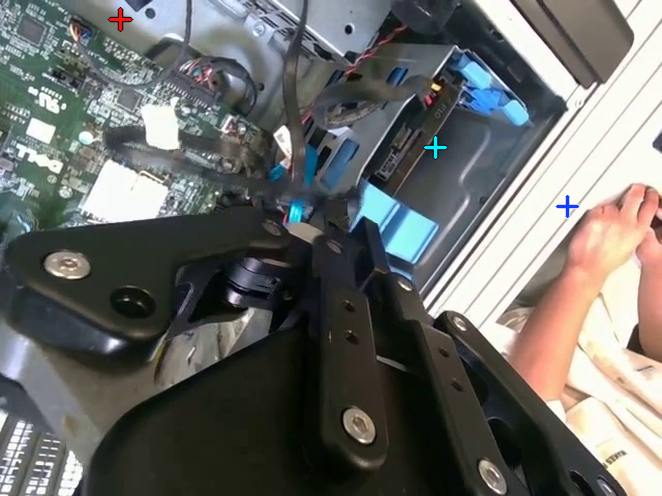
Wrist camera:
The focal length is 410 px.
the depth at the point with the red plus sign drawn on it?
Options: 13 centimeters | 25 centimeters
25 centimeters
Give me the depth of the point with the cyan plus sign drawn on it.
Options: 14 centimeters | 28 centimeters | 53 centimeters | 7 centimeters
28 centimeters
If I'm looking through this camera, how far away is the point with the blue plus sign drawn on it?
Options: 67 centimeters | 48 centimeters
48 centimeters
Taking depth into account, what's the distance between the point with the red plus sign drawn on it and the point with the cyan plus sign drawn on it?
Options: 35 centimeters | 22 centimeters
22 centimeters
